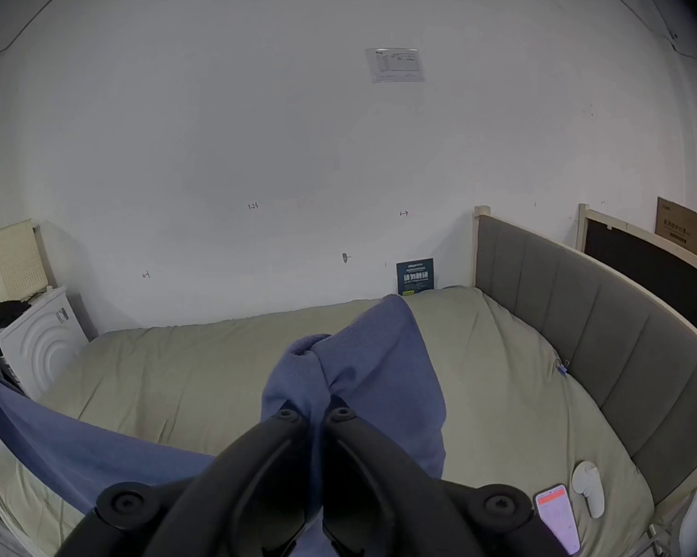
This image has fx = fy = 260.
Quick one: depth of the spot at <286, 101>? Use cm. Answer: Around 86.3 centimeters
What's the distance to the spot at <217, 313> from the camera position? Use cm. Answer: Around 114.9 centimeters
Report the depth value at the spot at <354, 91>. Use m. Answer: Around 0.879 meters
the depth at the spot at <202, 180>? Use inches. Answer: Around 36.6 inches
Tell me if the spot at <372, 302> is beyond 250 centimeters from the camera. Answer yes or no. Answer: No
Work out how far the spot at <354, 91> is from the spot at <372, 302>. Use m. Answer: Around 0.883 meters
